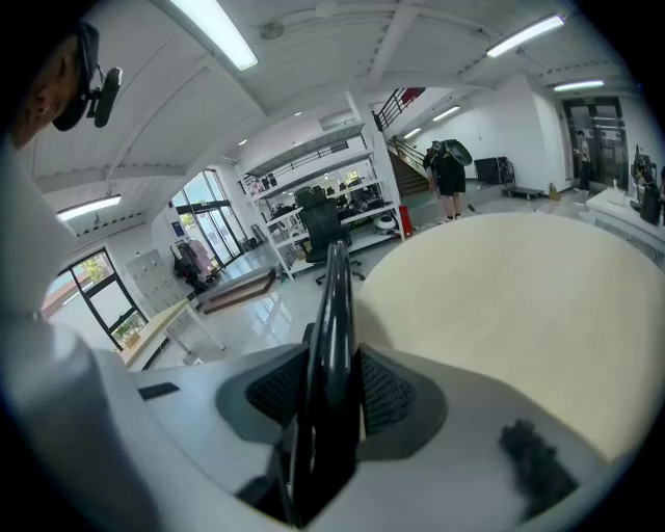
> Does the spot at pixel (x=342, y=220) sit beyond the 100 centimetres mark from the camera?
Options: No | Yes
Yes
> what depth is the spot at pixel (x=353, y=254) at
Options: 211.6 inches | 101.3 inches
101.3 inches
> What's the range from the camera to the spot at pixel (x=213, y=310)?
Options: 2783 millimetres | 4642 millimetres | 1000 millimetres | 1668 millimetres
2783 millimetres
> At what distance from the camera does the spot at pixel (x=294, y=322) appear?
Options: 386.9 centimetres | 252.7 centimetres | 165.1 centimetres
165.1 centimetres
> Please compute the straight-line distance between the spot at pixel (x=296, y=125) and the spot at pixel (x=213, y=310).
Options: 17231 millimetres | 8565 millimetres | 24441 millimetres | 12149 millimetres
8565 millimetres
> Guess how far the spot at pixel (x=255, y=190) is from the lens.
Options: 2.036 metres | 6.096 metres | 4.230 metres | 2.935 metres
2.036 metres
